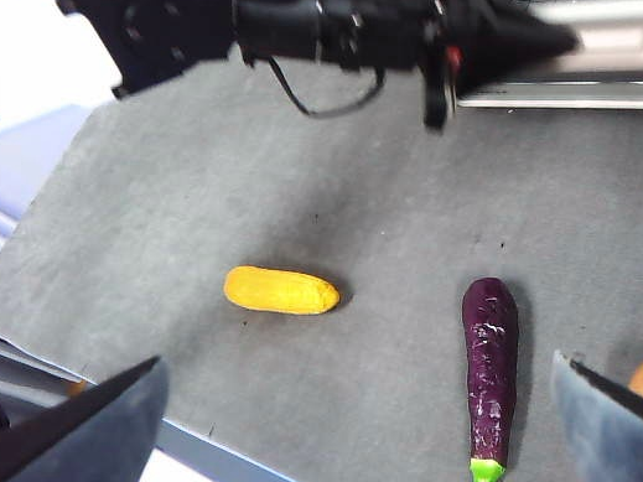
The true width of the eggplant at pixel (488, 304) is 1.4 inches.
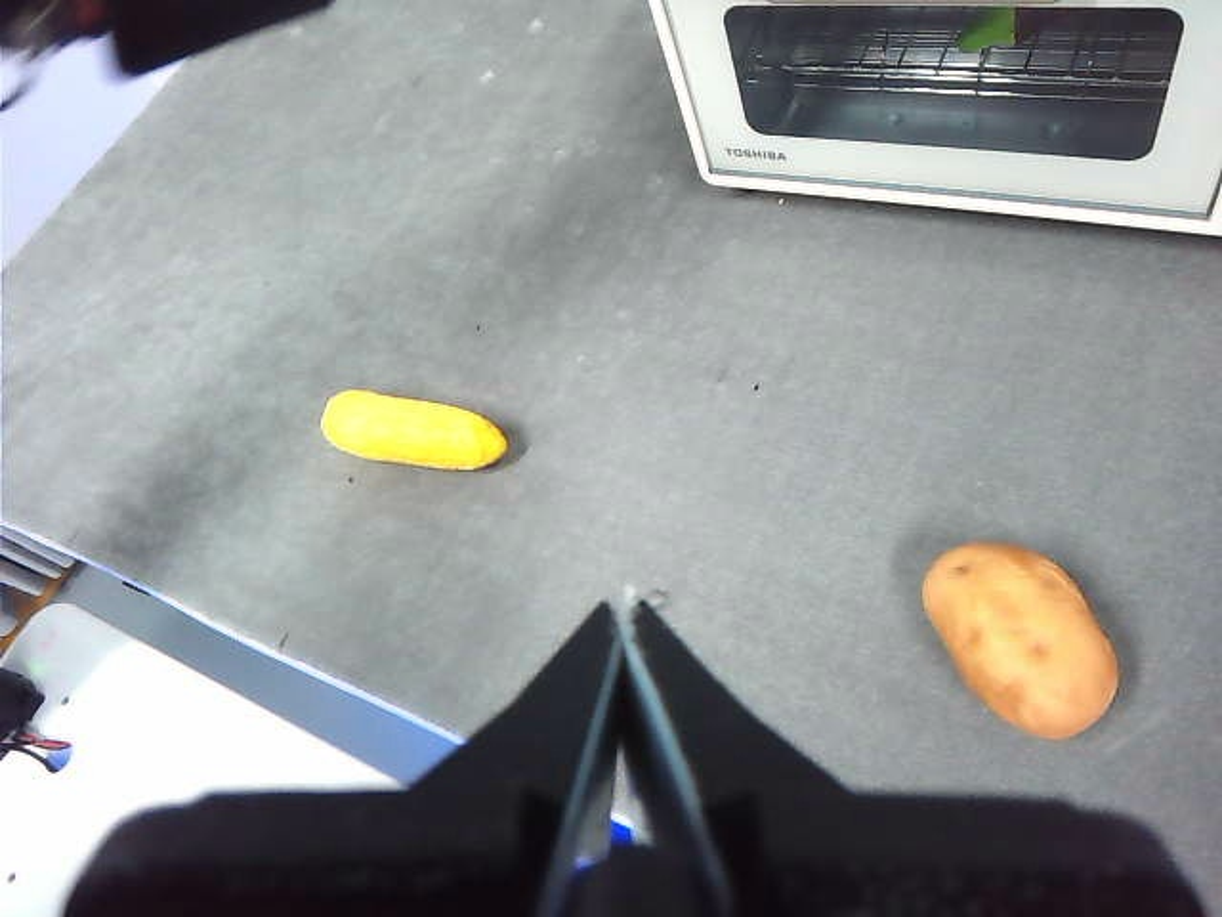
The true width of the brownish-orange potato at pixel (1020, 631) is 2.3 inches.
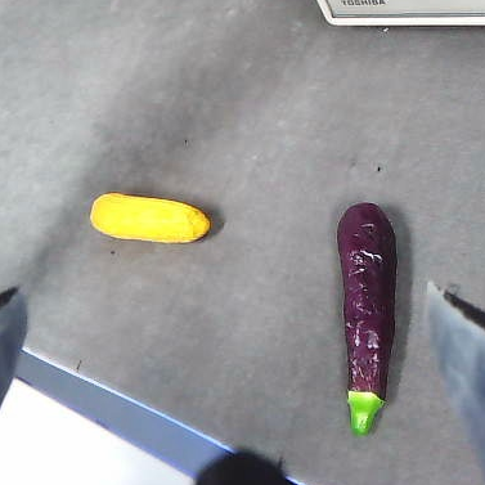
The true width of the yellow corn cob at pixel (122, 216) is 1.6 inches.
